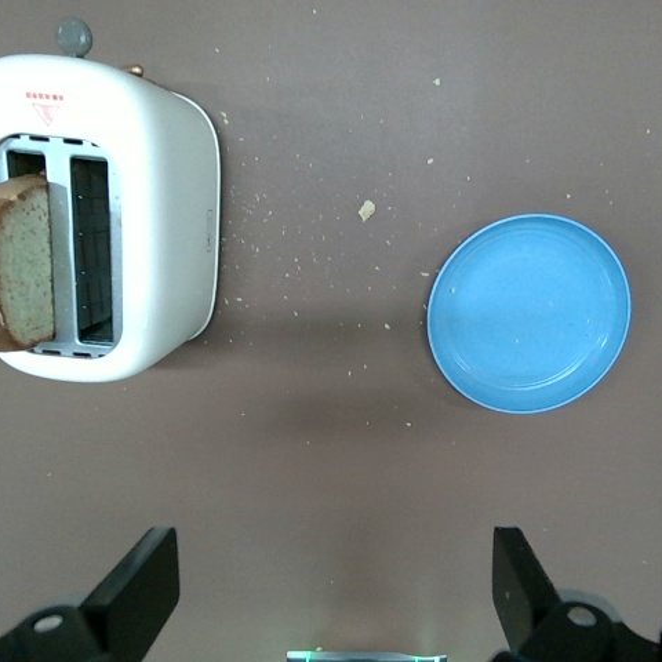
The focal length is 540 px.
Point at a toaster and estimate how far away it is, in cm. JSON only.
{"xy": [126, 151], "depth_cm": 34.8}
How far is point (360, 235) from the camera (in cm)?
52.0
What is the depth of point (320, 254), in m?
0.524
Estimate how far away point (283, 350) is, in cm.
54.9
